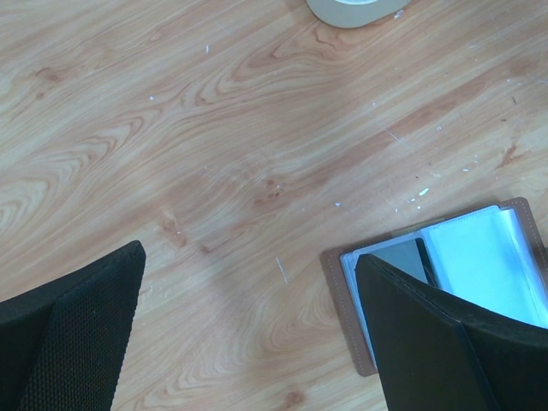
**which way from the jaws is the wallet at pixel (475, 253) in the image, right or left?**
Right.

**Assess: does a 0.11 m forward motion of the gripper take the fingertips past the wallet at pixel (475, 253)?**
Yes.

